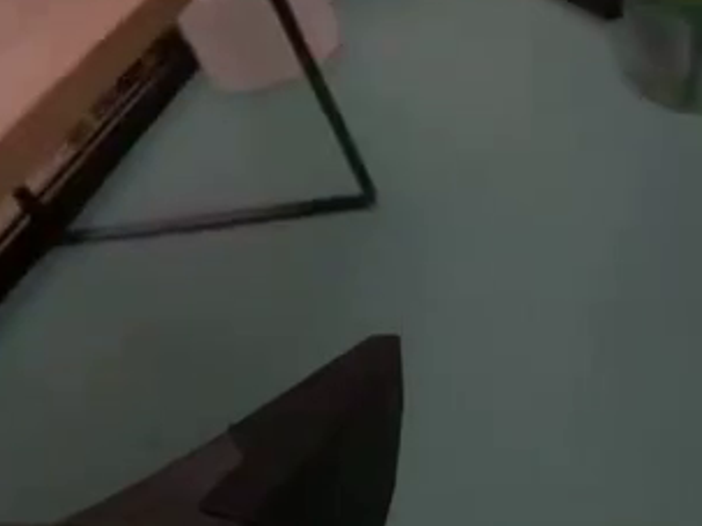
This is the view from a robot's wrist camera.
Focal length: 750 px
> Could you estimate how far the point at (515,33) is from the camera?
The camera sees the point at (515,33) at a depth of 459 millimetres.
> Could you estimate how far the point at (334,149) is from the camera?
The camera sees the point at (334,149) at a depth of 438 millimetres.
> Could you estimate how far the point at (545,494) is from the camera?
The camera sees the point at (545,494) at a depth of 233 millimetres.
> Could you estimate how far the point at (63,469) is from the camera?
The camera sees the point at (63,469) at a depth of 335 millimetres.
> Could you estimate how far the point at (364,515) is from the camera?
The camera sees the point at (364,515) at a depth of 89 millimetres.
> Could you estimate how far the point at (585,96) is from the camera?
The camera sees the point at (585,96) at a depth of 381 millimetres.
